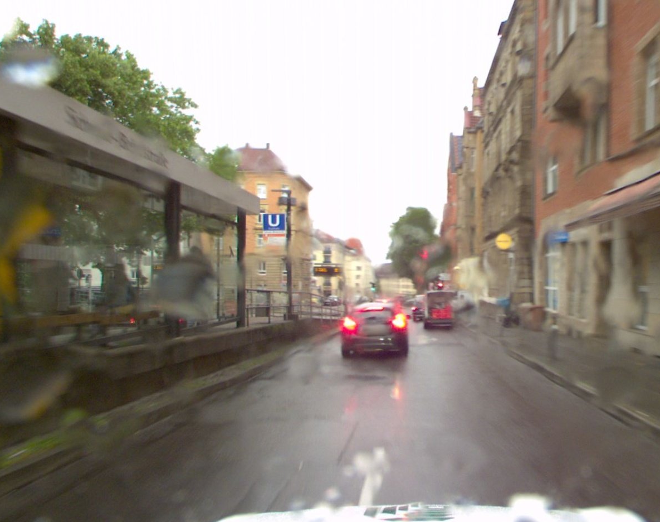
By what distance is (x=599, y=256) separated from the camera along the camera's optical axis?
1417 centimetres

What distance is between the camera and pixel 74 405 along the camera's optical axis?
6426 mm

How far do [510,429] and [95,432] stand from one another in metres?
4.69

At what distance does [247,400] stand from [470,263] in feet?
109

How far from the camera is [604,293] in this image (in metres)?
14.1

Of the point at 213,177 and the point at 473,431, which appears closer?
the point at 473,431

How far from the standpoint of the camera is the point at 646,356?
35.2 ft

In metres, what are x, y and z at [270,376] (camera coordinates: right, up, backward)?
(-1.17, -2.41, -11.50)

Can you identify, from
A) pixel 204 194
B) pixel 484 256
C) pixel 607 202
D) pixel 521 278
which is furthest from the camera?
pixel 484 256

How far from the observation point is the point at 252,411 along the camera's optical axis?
7.79m

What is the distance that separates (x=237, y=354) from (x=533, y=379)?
6213mm

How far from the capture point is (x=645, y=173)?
11250 millimetres

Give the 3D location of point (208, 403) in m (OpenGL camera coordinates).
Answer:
(-1.83, -2.21, -8.62)

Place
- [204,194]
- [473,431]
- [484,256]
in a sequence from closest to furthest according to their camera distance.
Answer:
[473,431]
[204,194]
[484,256]

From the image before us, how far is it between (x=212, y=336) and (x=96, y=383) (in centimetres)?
398

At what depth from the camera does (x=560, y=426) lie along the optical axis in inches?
244

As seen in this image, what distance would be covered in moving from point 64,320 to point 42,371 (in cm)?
103

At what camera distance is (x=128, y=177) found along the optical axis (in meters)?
8.33

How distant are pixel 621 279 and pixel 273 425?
36.5 feet

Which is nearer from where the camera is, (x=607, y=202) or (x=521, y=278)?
(x=607, y=202)

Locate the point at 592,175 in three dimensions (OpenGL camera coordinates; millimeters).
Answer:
(7624, 2412, -14871)

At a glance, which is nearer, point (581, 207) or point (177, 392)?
point (177, 392)

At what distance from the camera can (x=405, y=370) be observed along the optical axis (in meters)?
11.6
